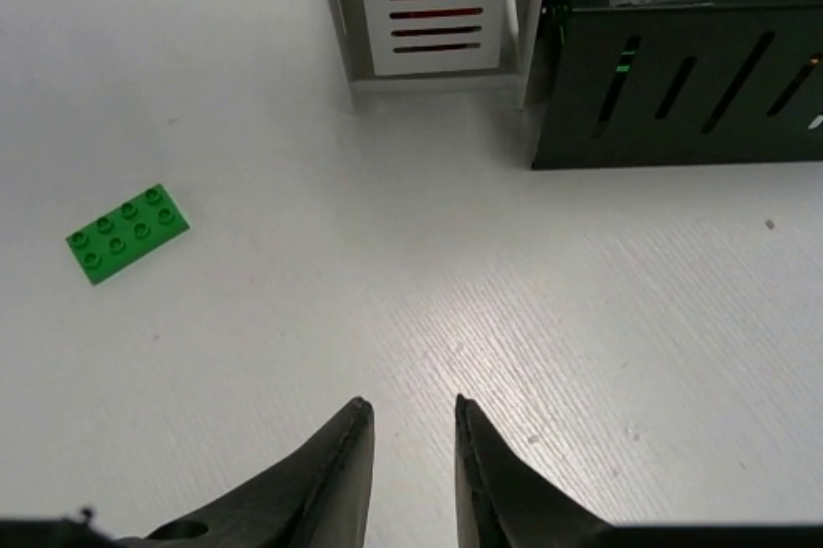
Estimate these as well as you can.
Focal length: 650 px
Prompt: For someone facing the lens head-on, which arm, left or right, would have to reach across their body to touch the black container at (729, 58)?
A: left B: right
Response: B: right

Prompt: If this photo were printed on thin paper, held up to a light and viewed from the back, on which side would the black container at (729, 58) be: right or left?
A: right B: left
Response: B: left

